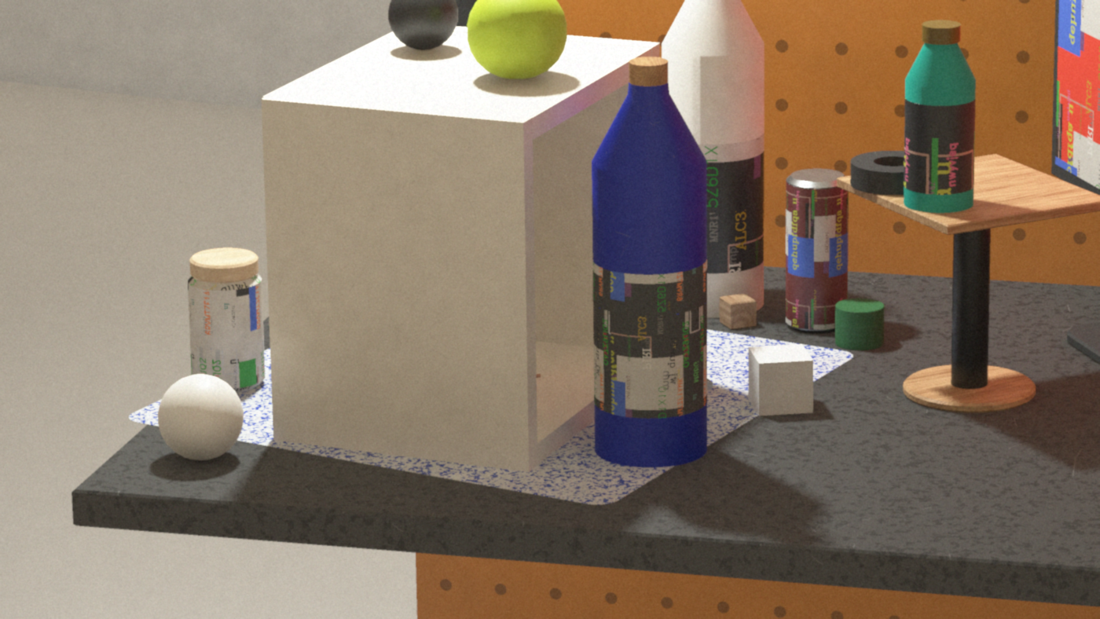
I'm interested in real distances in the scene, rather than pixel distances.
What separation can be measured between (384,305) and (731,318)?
439 millimetres

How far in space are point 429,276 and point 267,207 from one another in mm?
143

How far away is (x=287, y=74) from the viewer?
264.35 inches

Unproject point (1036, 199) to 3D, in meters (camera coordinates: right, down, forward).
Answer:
(0.385, -0.087, 3.161)

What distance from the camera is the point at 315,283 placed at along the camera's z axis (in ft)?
10.171

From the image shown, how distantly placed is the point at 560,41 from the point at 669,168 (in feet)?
0.526

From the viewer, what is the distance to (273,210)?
3.097 metres

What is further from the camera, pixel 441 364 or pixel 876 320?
pixel 876 320

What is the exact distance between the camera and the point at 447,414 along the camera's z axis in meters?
3.086

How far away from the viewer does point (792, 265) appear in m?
3.397

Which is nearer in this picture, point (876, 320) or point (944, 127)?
point (944, 127)

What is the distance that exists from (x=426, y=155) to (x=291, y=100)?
4.72 inches

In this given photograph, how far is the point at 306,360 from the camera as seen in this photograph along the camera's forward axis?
10.244 feet

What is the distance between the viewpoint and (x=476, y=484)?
119.98 inches

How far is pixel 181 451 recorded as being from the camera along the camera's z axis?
3089mm

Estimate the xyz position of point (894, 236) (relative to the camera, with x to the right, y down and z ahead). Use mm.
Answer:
(327, -70, 3793)
